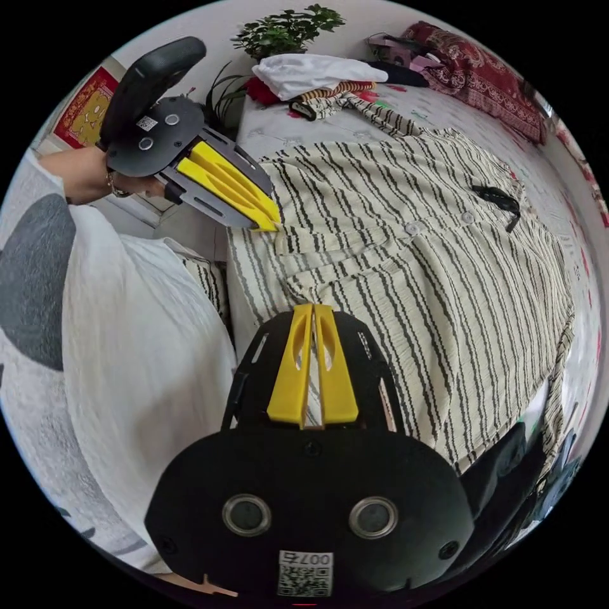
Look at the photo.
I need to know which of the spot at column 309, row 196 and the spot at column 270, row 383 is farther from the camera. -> The spot at column 309, row 196.
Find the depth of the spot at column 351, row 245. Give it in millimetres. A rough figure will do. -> 222 mm.
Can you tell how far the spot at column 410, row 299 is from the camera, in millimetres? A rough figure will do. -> 202 mm.
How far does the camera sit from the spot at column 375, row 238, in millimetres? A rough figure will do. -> 220 mm.
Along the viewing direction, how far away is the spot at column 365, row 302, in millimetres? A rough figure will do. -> 209 mm.
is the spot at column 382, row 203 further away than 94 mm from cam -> Yes.
